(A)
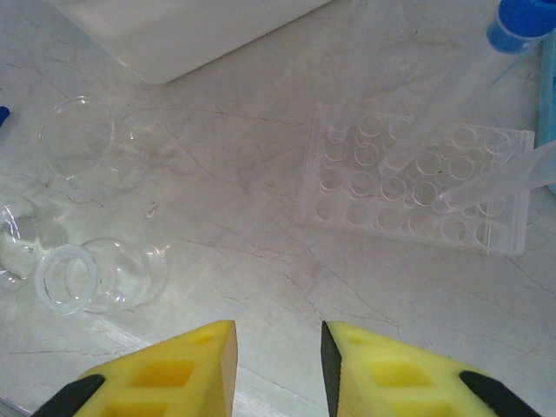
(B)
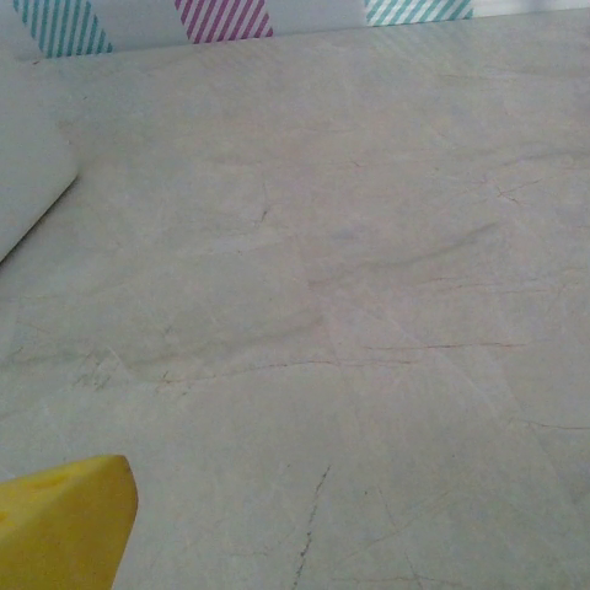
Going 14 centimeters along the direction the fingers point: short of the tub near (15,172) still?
Yes
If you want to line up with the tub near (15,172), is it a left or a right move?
Left
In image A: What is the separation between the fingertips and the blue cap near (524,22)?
10.3 centimeters
